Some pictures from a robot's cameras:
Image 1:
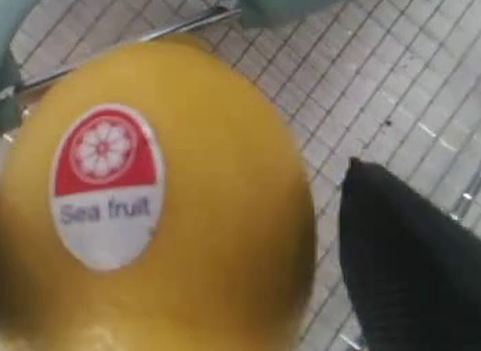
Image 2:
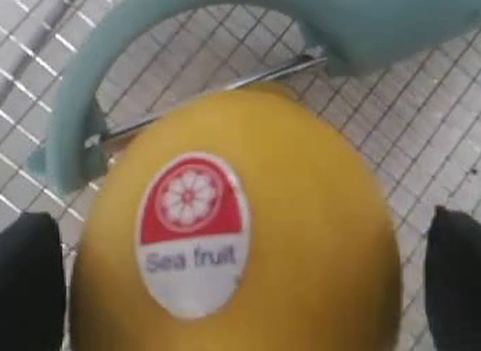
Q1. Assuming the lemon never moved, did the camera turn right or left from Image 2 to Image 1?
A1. right

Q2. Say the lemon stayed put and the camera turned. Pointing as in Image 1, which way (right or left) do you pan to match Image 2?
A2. left

